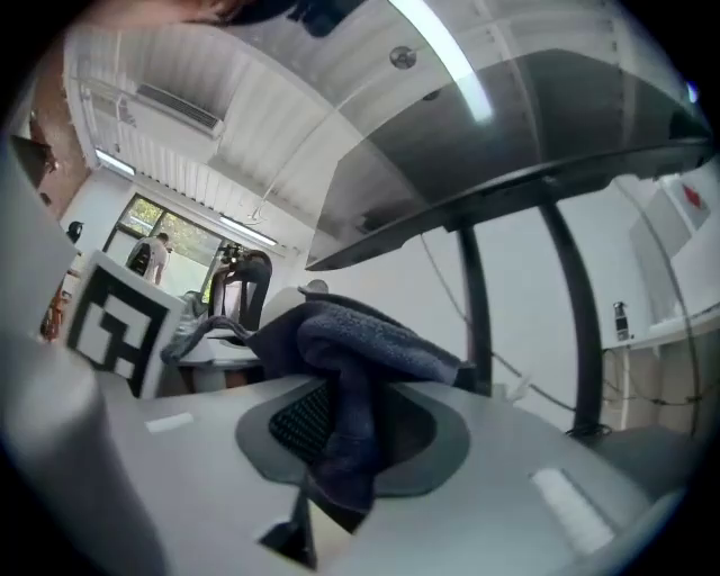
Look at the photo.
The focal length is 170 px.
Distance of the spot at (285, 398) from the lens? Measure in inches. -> 2.4 in
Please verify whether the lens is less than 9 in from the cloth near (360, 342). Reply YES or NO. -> YES
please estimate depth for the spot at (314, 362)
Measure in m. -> 0.095 m
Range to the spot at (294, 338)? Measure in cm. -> 10.1 cm
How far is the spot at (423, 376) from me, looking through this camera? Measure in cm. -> 8.6 cm
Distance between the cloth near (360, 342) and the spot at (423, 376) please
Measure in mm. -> 41 mm
